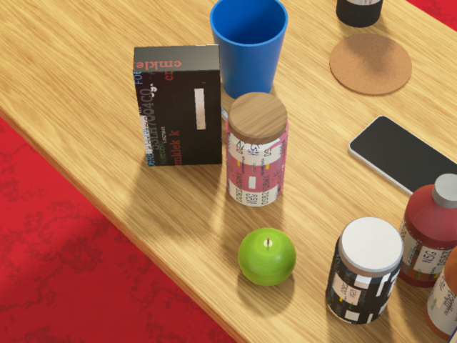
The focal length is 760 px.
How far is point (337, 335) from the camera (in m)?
0.761
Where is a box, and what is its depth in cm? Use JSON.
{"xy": [179, 103], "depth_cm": 79.1}
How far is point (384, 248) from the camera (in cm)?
68.6
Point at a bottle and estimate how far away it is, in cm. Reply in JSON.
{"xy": [428, 231], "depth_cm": 71.1}
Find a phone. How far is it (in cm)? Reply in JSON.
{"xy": [399, 155], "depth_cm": 87.8}
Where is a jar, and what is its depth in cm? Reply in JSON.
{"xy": [256, 148], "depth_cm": 75.7}
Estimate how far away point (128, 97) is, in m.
0.942
